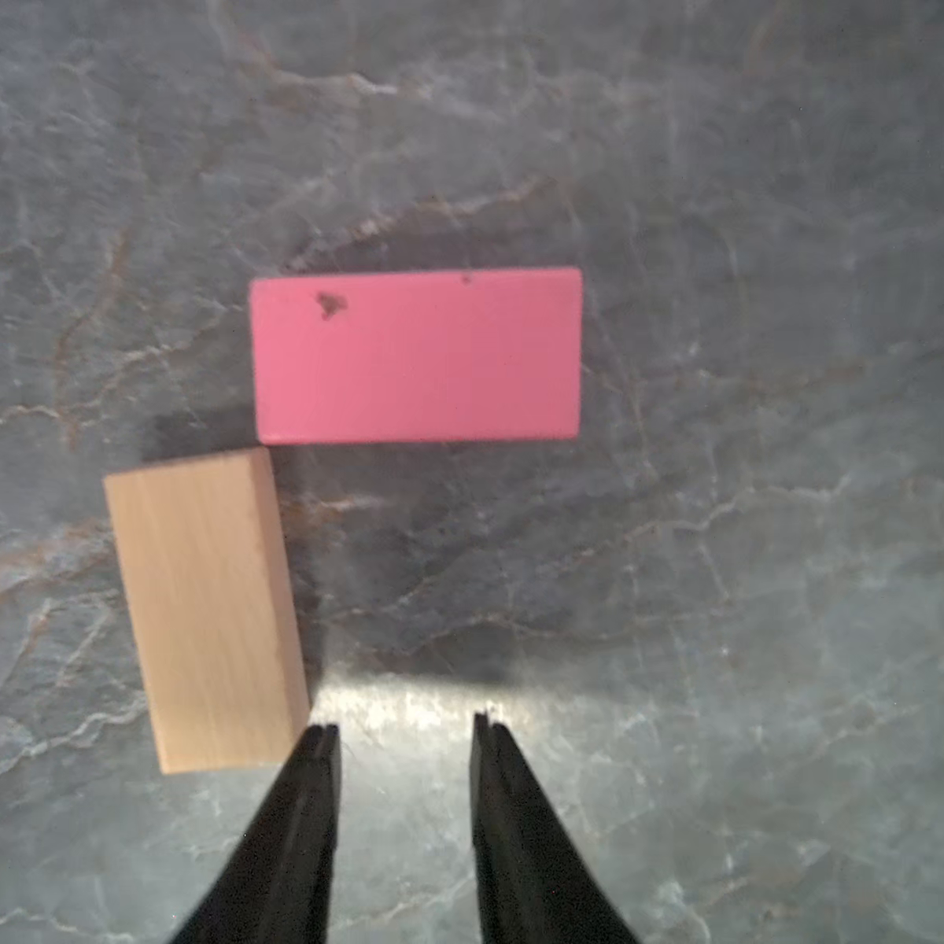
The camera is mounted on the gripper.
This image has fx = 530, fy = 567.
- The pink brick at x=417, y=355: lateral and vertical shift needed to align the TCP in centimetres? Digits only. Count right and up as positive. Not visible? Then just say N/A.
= 0.3, 6.1
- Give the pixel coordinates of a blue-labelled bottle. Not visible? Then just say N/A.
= N/A
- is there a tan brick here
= Yes
